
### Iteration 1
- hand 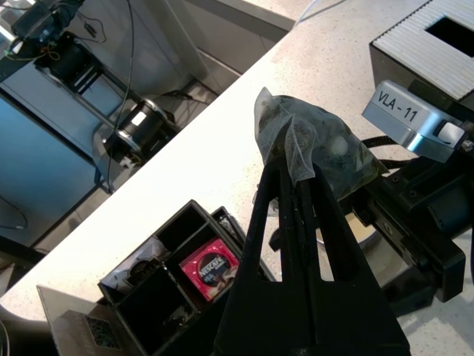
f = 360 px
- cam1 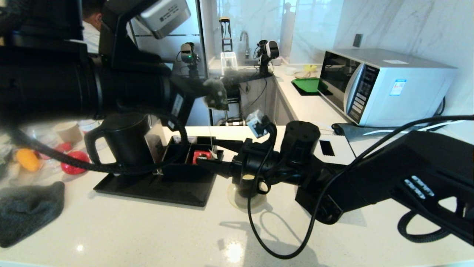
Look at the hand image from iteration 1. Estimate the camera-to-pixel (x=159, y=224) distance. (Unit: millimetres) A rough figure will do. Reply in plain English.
Its depth is about 616 millimeters.

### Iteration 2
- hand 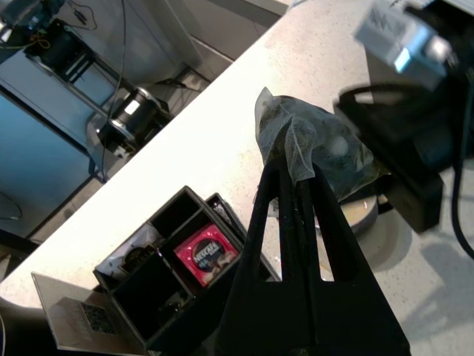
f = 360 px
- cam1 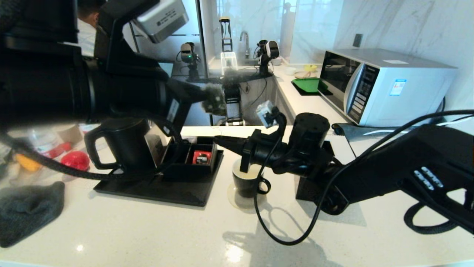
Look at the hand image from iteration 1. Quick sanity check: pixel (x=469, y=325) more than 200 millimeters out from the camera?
Yes.
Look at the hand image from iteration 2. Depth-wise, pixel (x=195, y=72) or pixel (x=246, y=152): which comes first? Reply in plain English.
Pixel (x=246, y=152), by the look of it.
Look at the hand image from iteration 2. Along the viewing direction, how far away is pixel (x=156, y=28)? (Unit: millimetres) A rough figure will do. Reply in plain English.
1701 millimeters.
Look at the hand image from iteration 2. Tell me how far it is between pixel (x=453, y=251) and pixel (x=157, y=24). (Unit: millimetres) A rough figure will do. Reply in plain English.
approx 1607 millimeters
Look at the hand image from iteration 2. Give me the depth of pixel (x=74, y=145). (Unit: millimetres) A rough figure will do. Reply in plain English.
Maybe 1949 millimeters.
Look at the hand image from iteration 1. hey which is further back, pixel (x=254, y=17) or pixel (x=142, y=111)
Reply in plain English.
Pixel (x=142, y=111) is farther.
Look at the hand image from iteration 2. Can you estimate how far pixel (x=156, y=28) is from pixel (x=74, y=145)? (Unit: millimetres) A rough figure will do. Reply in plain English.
Somewhere around 737 millimeters.
